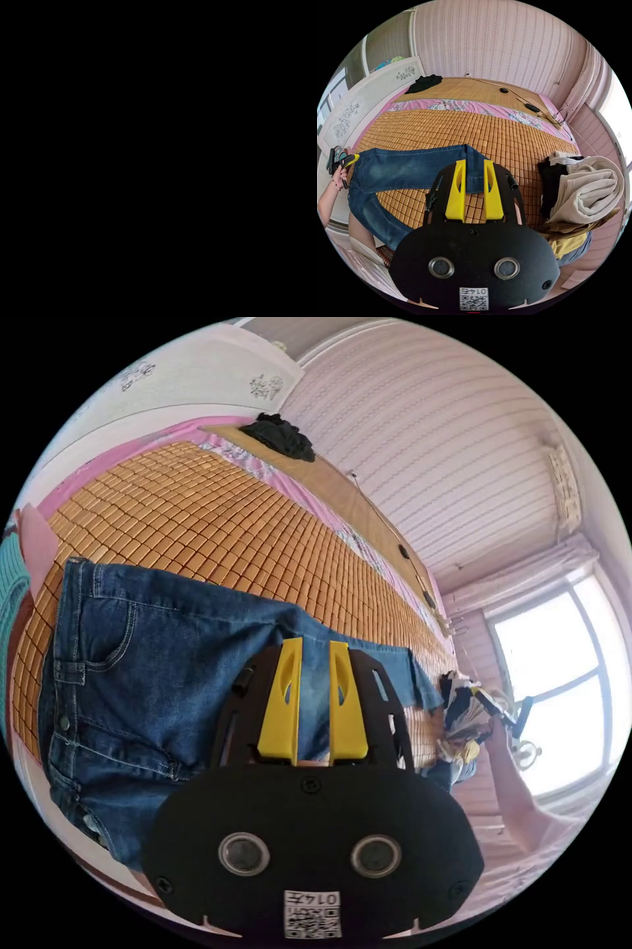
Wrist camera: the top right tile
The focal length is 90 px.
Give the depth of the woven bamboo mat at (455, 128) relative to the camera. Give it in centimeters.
53.2

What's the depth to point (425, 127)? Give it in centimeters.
53.2

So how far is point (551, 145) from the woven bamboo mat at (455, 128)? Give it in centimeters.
66.0

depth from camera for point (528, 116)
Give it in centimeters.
65.5

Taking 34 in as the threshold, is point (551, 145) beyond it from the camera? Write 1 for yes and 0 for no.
0

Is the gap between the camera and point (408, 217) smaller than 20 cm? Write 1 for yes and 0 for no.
0

